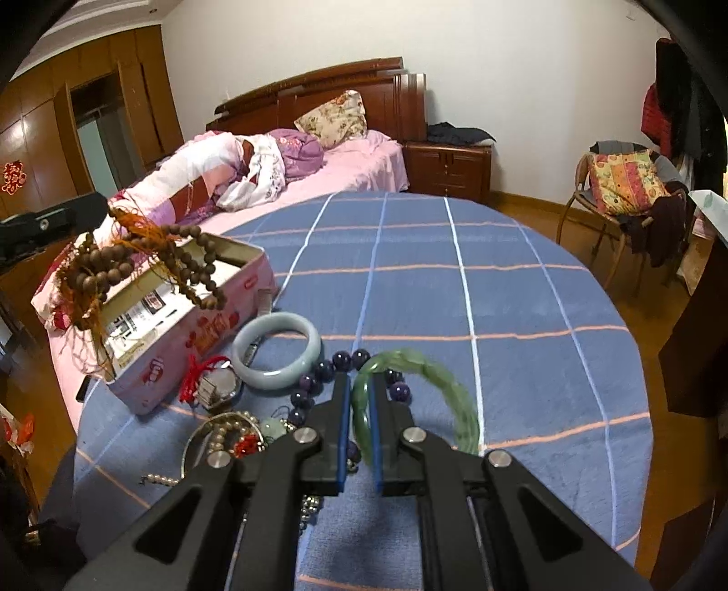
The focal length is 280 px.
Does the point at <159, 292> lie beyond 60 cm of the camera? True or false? False.
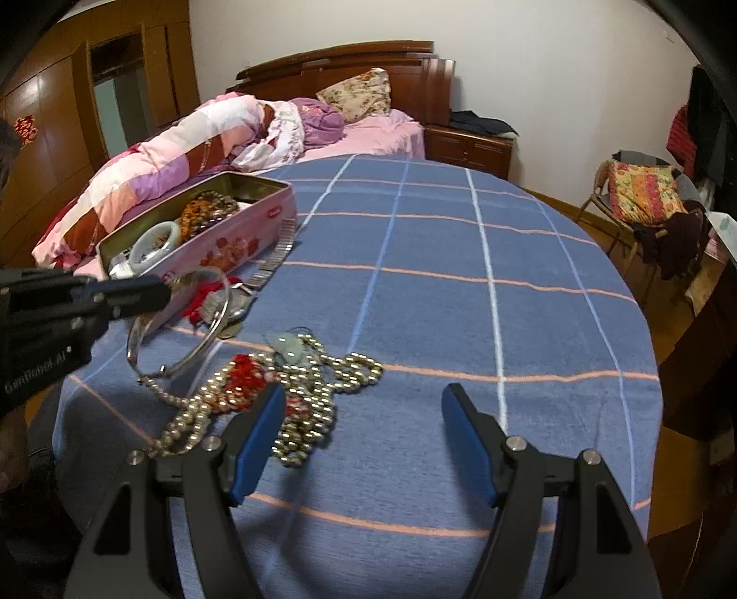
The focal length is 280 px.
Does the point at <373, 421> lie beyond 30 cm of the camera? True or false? False.
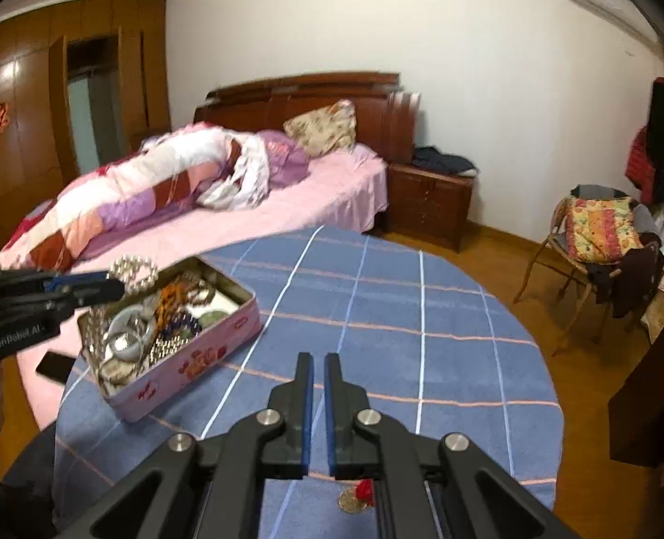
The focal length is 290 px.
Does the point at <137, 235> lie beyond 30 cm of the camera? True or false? True.
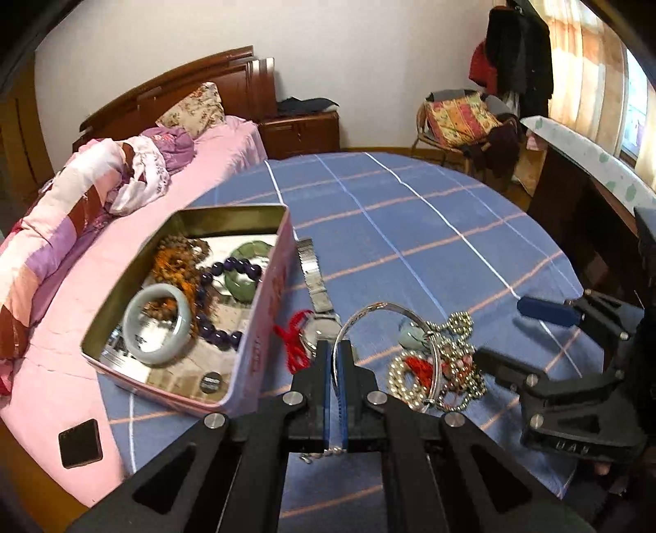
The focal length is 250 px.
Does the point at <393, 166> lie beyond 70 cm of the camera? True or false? False.
